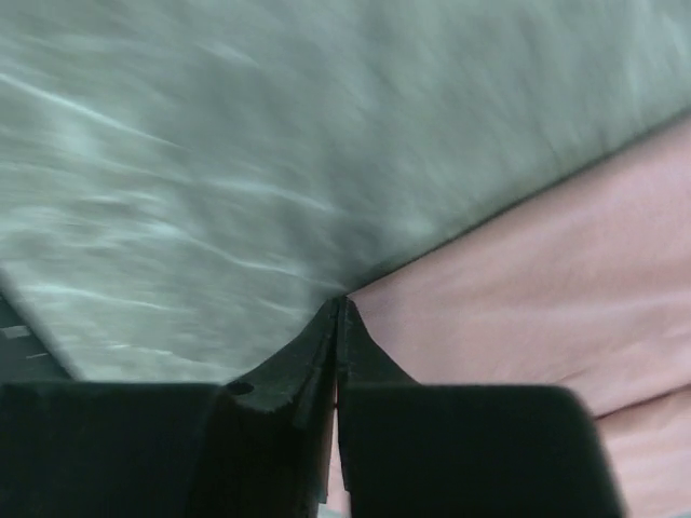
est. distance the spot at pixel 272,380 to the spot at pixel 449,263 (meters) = 0.08
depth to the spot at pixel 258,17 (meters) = 0.10
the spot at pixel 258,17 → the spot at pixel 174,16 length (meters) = 0.02
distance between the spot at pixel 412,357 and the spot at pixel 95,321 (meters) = 0.12
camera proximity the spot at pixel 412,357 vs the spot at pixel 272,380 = spot at pixel 272,380
